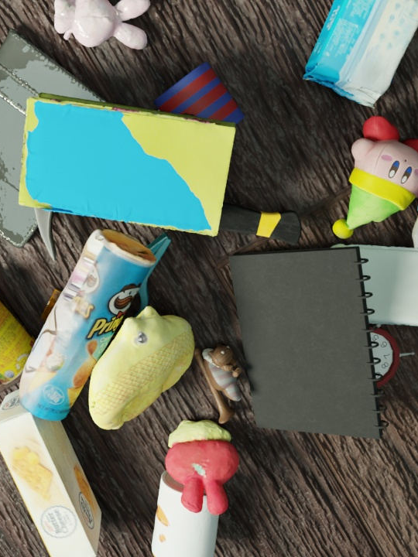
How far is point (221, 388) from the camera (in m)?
0.883
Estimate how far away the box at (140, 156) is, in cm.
76.3
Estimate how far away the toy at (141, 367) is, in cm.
84.7
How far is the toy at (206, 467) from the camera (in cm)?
88.6
